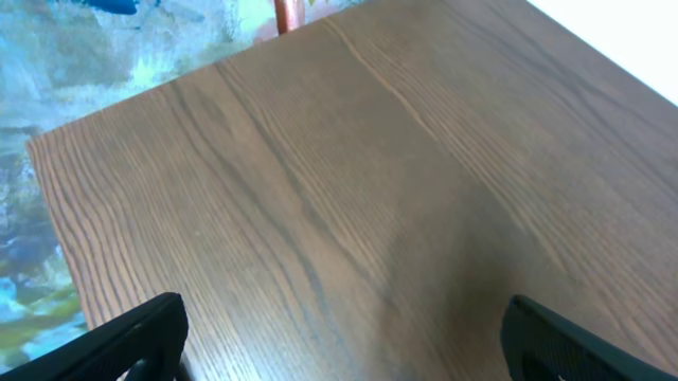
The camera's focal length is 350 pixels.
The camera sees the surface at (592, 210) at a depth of 42.1 cm.
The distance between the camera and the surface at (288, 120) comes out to 47.4 cm.
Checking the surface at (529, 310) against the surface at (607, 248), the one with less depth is the surface at (529, 310).
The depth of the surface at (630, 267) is 38.8 cm.
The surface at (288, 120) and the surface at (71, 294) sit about 66.9 cm from each other.
